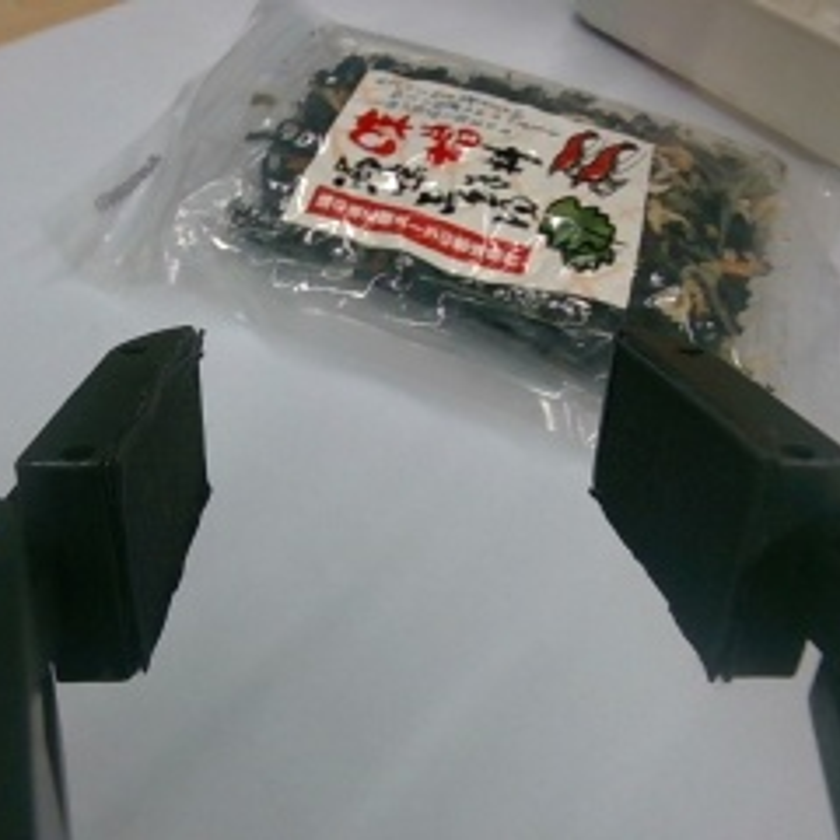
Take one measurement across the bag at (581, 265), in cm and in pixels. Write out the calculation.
True span ≈ 27.7 cm
Edges: (148, 130), (839, 346)
Apparent span = √((839 − 148)² + (346 − 130)²) = 724 px
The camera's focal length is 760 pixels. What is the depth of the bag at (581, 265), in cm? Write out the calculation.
Distance from the camera = focal length × true span / apparent span = 760 × 27.7 / 724 = 29.1 cm
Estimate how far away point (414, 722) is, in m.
0.191
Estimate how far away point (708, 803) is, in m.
0.187
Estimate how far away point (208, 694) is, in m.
0.189
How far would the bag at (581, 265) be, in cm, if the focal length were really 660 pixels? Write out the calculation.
Distance from the camera = focal length × true span / apparent span = 660 × 27.7 / 724 = 25.3 cm
